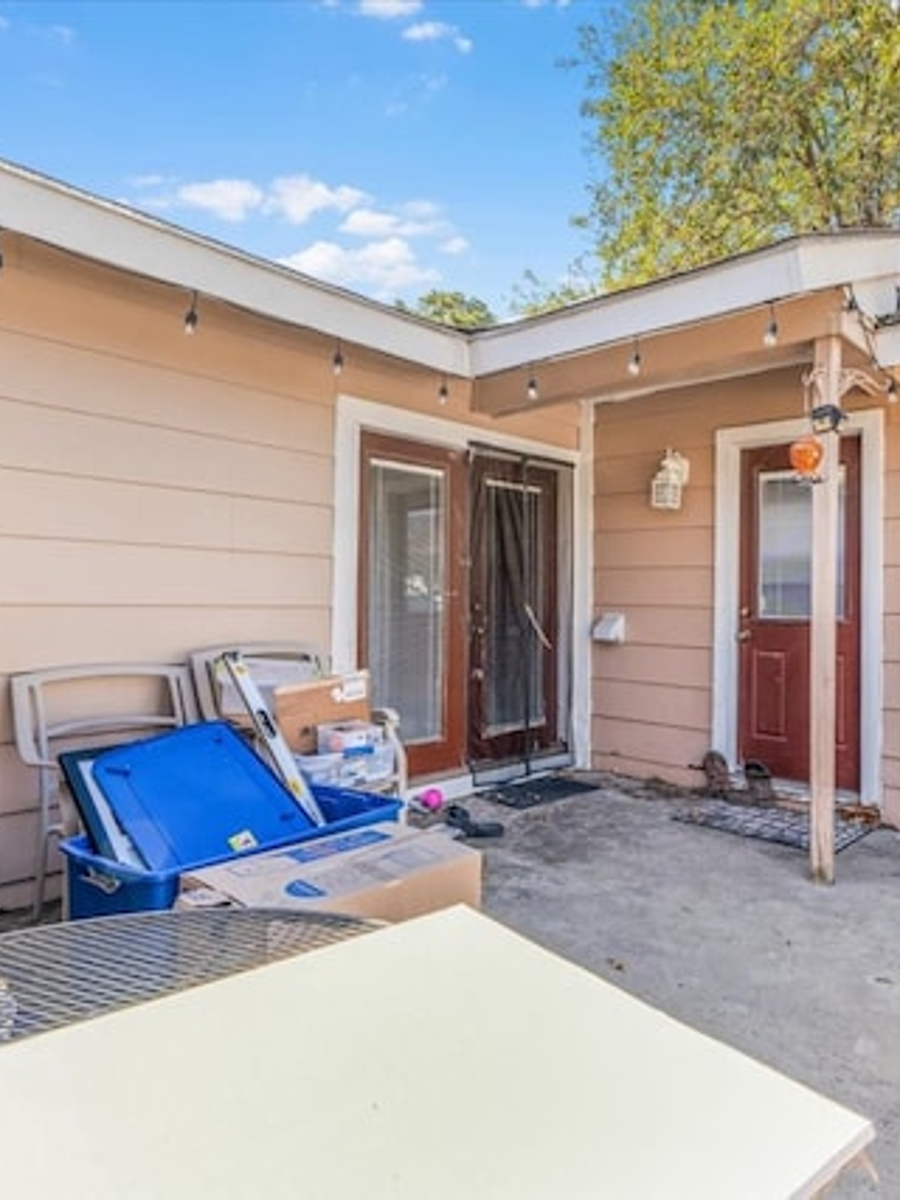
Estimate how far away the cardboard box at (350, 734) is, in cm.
347.3
